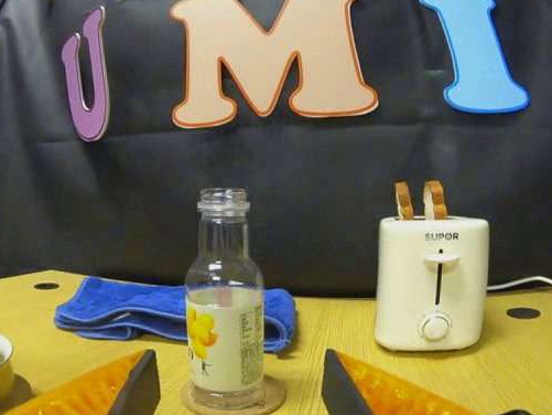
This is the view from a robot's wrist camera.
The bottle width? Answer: 5.5cm
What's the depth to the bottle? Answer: 24.1cm
